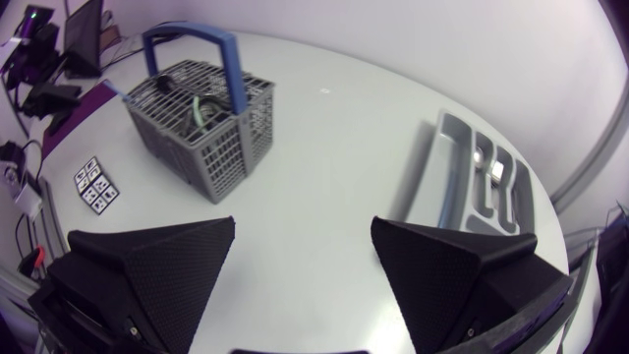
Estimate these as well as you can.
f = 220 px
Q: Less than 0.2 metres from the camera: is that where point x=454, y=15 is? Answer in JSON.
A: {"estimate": false}
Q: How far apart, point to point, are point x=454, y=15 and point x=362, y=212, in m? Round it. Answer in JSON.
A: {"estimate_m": 0.60}
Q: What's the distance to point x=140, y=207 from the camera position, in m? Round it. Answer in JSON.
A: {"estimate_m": 0.27}
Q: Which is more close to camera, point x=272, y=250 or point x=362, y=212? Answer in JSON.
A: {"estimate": "point x=272, y=250"}
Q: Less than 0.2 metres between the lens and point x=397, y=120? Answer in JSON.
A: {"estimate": false}
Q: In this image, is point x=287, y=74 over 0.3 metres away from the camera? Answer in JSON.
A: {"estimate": true}
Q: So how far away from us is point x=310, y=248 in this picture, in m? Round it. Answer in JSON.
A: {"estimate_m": 0.27}
